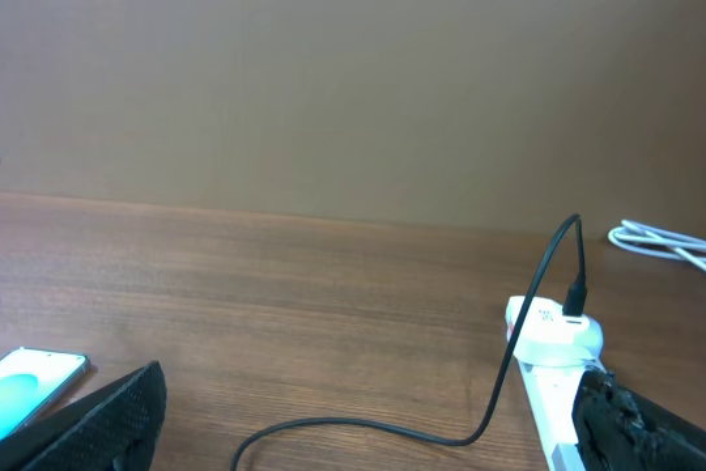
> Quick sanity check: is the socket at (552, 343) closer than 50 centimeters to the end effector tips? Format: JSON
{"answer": true}
